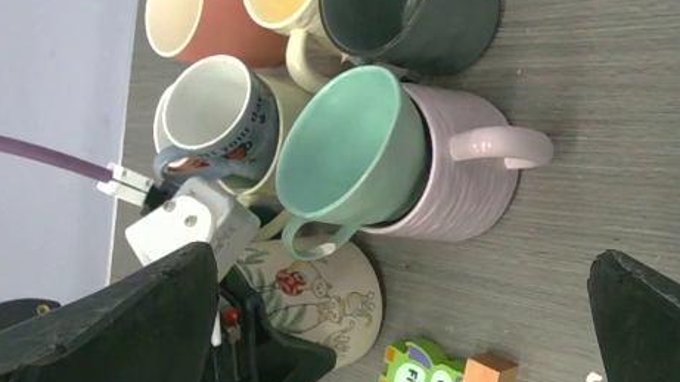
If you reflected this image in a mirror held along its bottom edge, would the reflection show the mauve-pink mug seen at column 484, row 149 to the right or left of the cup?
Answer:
right
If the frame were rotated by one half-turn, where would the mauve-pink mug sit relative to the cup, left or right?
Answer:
left
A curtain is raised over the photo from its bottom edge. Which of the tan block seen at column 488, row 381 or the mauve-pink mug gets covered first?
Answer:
the tan block
